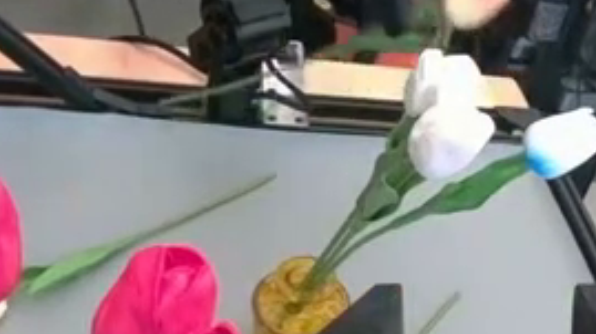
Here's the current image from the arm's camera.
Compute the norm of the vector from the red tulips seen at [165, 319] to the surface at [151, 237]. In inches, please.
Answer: 18.0 in
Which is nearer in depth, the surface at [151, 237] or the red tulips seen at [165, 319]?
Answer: The red tulips seen at [165, 319]
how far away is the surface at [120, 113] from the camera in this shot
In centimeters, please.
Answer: 79.2 cm
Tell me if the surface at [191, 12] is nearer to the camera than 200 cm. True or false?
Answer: False
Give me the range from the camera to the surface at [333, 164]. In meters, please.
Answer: 0.773 m
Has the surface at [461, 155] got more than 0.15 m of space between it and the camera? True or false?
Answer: True
